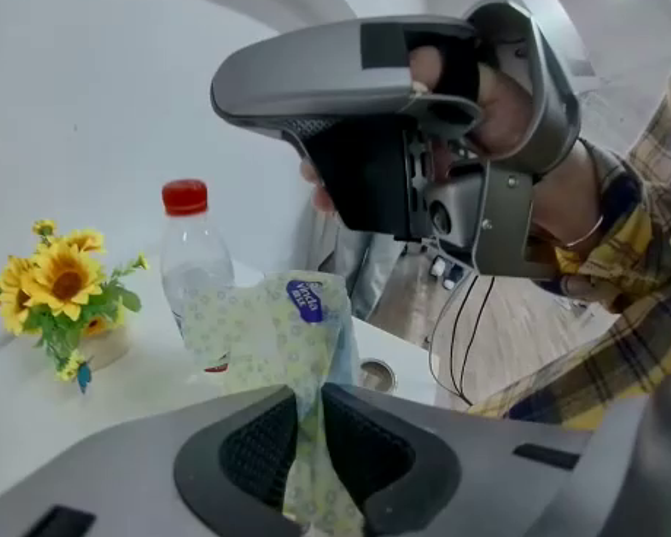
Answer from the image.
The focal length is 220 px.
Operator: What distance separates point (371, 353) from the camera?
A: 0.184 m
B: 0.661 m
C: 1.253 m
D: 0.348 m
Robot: D
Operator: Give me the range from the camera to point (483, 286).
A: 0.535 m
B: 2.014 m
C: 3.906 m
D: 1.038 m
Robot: B
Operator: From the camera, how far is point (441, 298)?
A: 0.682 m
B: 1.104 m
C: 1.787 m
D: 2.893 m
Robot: C
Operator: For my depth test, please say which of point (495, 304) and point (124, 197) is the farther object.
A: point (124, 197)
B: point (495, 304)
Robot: B
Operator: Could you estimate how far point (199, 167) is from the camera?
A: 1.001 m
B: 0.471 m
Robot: B
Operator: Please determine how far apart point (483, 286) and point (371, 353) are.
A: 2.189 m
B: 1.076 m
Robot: A
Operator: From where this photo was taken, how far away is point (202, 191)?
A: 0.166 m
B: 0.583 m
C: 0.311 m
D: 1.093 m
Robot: A
